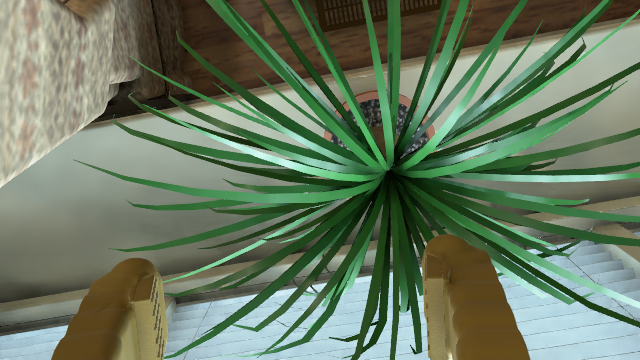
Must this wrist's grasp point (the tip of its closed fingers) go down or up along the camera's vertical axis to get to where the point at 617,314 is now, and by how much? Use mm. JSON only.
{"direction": "down", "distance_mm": 100}

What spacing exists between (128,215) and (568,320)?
91.3cm

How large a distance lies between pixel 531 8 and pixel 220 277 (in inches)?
44.81

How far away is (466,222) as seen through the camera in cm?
67.5

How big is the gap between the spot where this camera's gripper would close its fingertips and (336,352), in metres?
0.67

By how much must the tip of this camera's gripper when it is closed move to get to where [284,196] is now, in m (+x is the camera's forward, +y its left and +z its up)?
(0.344, 0.027, 0.031)

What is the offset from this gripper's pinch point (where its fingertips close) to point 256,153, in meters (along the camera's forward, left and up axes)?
(0.304, 0.051, 0.074)

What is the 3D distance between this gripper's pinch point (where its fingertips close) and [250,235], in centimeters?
56.5

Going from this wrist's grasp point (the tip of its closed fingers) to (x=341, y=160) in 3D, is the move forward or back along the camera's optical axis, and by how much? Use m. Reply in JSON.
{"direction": "forward", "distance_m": 0.440}

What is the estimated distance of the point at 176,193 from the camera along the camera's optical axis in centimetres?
121.5

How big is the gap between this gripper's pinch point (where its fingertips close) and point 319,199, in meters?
0.38

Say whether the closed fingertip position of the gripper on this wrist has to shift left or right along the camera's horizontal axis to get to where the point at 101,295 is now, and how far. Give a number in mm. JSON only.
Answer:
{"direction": "left", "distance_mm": 70}

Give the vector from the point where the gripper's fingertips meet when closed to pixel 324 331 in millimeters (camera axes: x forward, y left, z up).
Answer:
(702, -18, -210)

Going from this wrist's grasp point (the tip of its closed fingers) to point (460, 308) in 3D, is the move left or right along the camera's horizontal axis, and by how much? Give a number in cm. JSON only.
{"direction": "right", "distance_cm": 5.3}

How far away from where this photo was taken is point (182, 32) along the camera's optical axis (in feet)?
5.12

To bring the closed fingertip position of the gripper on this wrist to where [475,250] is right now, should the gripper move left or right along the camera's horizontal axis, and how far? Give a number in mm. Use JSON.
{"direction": "right", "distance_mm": 72}

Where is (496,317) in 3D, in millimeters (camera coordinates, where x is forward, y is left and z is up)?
(157, -51, -39)

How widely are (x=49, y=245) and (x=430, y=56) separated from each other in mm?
992

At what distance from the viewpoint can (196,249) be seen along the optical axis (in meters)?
1.25

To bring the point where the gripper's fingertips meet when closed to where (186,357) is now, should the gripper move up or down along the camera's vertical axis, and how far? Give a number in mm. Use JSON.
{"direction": "down", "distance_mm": 260}
